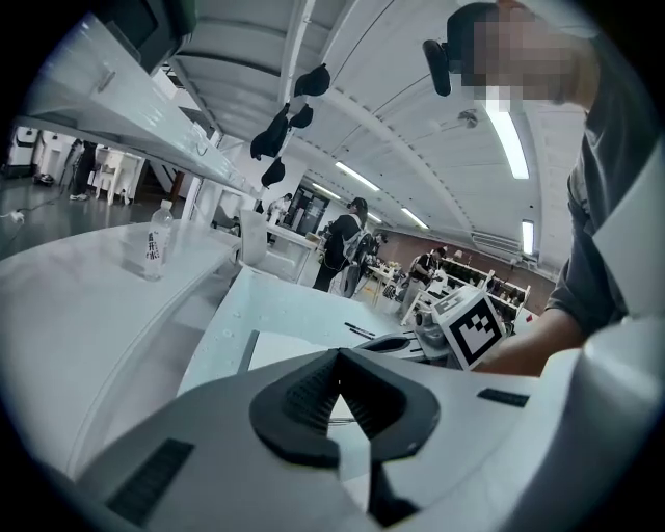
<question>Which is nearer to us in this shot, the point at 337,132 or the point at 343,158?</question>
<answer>Looks like the point at 337,132.</answer>
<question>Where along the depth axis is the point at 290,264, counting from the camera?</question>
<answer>Its depth is about 1.44 meters.</answer>
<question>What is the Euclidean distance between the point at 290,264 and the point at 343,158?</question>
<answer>That's roughly 3.31 meters.</answer>
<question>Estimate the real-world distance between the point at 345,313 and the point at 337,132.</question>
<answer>Best guess: 3.33 meters.</answer>
